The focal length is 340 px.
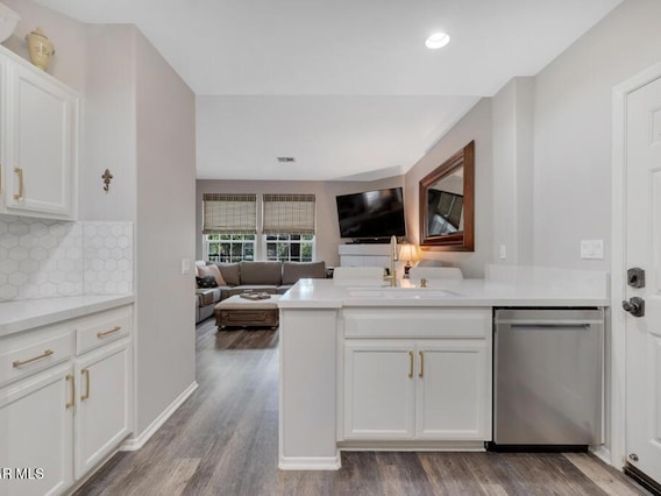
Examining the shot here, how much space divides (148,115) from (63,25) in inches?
24.4

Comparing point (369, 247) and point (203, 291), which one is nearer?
point (203, 291)

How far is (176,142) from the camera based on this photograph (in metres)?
2.53

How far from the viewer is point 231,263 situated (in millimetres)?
6876

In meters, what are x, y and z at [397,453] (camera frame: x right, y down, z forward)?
(0.38, 1.17, 1.92)

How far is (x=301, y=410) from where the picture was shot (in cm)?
178

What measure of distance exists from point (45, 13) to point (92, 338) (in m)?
1.81

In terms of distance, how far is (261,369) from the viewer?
3.23 metres

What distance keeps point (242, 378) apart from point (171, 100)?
7.65 ft

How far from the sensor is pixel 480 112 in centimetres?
316

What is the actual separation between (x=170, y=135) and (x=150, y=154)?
345 millimetres

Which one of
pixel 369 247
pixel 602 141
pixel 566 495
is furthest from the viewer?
pixel 369 247

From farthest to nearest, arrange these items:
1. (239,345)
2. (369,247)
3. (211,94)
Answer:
(369,247)
(239,345)
(211,94)

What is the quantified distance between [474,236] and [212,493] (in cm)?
286

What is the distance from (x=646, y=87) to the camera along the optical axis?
5.32 ft

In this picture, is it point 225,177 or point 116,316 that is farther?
point 225,177

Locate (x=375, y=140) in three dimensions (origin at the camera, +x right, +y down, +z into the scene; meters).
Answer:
(0.60, -1.42, 4.46)

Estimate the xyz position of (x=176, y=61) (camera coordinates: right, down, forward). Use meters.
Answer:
(-1.07, -1.30, 2.34)

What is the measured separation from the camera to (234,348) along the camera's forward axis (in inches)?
153

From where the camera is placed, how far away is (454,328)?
6.05 ft

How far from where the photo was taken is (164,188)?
2.35 meters

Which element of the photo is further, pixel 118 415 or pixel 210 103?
pixel 210 103

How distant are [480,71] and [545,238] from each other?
1.29 metres
